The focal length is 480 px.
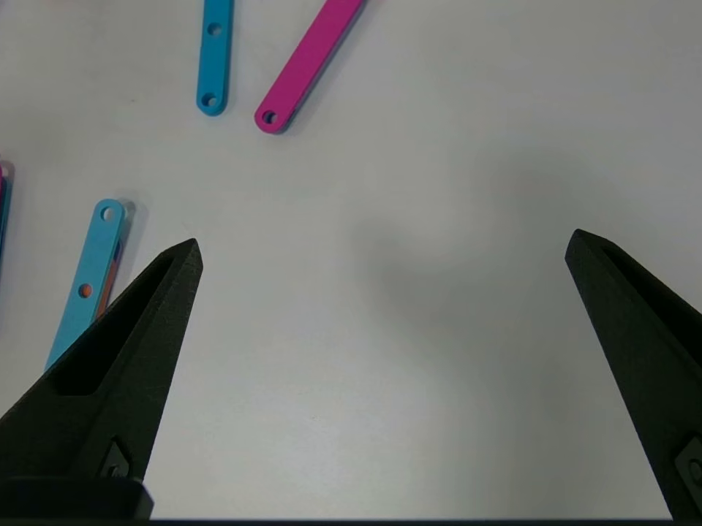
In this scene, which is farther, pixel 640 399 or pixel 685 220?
pixel 685 220

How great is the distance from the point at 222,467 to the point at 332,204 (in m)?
0.168

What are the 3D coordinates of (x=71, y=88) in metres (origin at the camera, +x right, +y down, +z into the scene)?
(-0.196, -0.123, 0.332)

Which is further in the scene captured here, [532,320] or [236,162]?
[236,162]

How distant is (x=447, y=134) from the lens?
0.291 metres

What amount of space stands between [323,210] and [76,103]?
0.195 meters

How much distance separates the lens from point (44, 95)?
0.334 m

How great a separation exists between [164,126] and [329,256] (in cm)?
14.5

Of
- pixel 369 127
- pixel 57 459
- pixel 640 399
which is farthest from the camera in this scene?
pixel 369 127

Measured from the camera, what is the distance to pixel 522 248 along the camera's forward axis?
0.898 ft

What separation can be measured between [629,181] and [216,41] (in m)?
0.271

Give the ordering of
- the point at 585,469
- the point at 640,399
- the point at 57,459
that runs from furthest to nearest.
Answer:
the point at 585,469 → the point at 640,399 → the point at 57,459

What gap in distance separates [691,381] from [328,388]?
0.212m

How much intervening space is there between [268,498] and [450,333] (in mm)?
139

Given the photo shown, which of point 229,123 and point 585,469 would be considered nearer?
point 585,469

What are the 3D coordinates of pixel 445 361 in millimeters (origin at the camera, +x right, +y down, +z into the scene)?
(53, 55, 268)

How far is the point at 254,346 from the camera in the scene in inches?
11.16

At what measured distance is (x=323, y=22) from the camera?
0.981ft

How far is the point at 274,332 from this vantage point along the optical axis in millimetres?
283

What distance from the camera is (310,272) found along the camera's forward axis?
287 mm

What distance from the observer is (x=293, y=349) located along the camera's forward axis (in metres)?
0.280

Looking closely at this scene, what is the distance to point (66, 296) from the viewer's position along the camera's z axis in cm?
30.6

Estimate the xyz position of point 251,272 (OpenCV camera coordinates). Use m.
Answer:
(-0.061, 0.006, 0.292)
